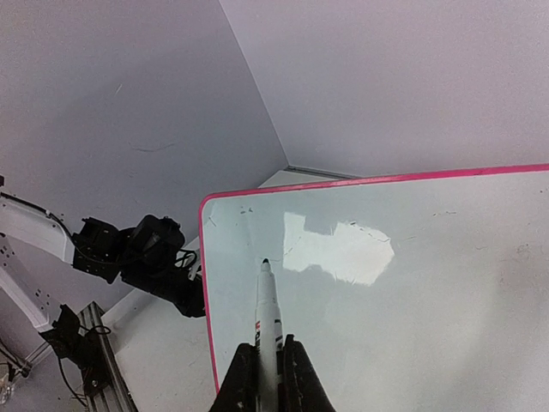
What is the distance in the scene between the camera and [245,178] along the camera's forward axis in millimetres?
929

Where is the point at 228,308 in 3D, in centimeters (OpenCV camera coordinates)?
(-4.6, 11.8, 33.0)

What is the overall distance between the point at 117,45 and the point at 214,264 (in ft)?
2.06

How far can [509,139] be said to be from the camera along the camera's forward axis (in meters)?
0.40

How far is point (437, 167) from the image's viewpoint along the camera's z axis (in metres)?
0.57

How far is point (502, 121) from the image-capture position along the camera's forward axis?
1.304 feet

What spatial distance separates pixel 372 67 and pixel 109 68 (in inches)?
24.32

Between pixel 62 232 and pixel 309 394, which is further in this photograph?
pixel 62 232

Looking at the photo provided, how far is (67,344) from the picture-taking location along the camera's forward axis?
1.469 ft

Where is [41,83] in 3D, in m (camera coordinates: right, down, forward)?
(-0.531, -0.290, 0.508)

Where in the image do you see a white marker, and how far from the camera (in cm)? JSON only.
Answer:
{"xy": [268, 309], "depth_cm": 10.5}

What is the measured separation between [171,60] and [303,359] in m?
0.81

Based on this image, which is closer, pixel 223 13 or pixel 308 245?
pixel 308 245

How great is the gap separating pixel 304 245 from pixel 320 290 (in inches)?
1.77

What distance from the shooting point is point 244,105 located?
2.874 feet

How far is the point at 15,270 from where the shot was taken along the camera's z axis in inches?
15.15

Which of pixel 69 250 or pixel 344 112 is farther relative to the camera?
pixel 344 112

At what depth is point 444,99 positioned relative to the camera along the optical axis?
1.536 feet
